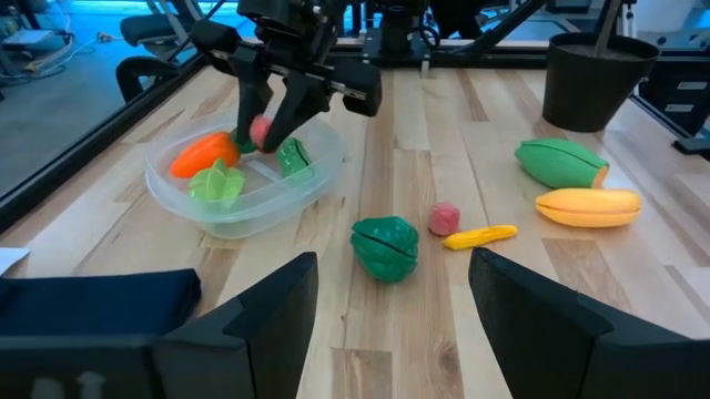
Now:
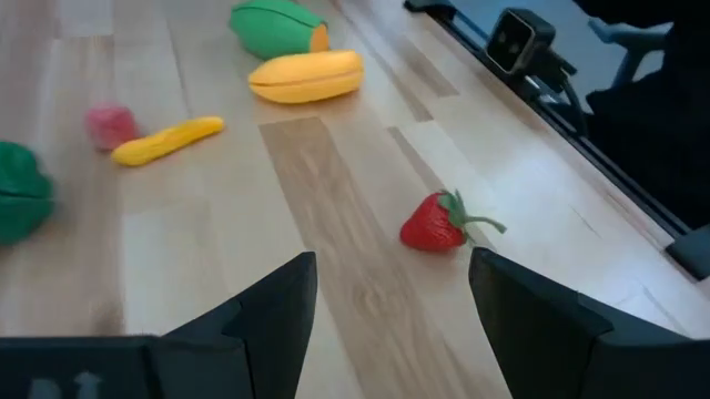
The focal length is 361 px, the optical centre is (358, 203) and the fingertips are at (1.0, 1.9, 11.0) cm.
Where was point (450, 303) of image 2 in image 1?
out of view
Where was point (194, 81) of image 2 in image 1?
[488, 194]
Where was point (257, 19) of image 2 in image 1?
[544, 155]
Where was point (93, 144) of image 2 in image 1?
[430, 230]
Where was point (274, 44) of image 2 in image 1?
[560, 177]
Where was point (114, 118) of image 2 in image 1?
[451, 215]
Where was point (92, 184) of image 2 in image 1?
[429, 257]
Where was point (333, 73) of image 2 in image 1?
[612, 209]
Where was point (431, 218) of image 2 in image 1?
out of view
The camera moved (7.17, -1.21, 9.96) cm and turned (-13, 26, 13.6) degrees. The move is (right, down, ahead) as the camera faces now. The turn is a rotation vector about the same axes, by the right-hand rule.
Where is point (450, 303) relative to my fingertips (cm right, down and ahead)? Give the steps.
Same point in image 1: out of view, so can't triangulate
Estimated depth: about 18.7 cm
Right of the camera = (x - centre x) * depth / focal length = (450 - 358) * 18.7 / 361 = 4.8 cm
Down from the camera = (y - centre y) * depth / focal length = (303 - 203) * 18.7 / 361 = 5.2 cm
Offset = (right, down, depth) - fingertips = (4.8, 5.2, 18.7) - (1.0, 1.9, 11.0) = (3.8, 3.3, 7.7) cm
Between the fingers? no
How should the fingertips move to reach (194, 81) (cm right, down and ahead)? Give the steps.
Same point in image 1: (488, 194)
Lens distortion: small
With the camera's turn undone = (488, 194) rotated by (13, -26, -13.6) degrees = (306, 101)
Parallax in x = 306 - 194 = 112 px
Pixels from centre = 306 - 358 = -52 px
Depth = (focal length * move right - pixels from centre * move ahead) / parallax = (361 * 7.17 - (-52) * 9.96) / 112 = (2588.37 - (-517.92)) / 112 = 3106.29 / 112 = 27.7 cm
Right of the camera: about -12.8 cm
Down from the camera: about -9.5 cm
Offset = (right, down, depth) - fingertips = (-12.8, -9.5, 27.7) - (1.0, 1.9, 11.0) = (-13.8, -11.4, 16.7) cm
Between the fingers? no
